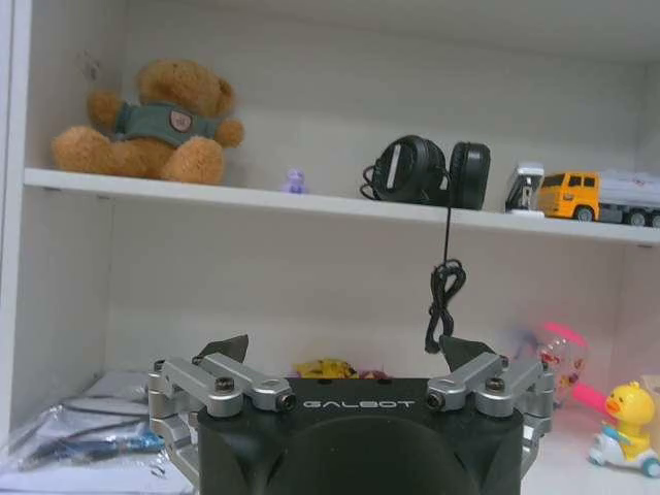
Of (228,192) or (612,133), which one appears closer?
(228,192)

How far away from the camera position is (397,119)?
72.0cm

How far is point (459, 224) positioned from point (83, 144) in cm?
45.9

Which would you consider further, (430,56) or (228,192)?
(430,56)

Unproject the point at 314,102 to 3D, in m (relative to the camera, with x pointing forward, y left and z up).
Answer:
(0.709, 0.019, 0.261)

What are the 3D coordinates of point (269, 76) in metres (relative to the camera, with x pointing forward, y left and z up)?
(0.701, 0.095, 0.303)

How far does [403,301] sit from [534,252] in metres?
0.261

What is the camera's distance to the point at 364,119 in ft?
2.351

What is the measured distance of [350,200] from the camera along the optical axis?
1.601 ft

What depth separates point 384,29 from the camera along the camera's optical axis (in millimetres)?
701

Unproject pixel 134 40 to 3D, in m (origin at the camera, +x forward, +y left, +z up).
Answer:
(0.681, 0.322, 0.357)

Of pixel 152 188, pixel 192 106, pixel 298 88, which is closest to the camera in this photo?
pixel 152 188

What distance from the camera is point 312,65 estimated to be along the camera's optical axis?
704 mm

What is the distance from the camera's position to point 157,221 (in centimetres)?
70.3

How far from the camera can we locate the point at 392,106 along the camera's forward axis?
71.9cm

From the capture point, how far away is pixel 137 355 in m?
0.713

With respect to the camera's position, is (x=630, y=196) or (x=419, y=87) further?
(x=419, y=87)

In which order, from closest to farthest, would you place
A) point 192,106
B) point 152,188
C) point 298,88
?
1. point 152,188
2. point 192,106
3. point 298,88

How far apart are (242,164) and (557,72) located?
1.956 feet

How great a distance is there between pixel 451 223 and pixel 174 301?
488 mm

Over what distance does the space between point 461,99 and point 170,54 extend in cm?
51.5

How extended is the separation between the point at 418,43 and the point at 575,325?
0.600 meters

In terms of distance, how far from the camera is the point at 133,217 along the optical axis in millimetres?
700
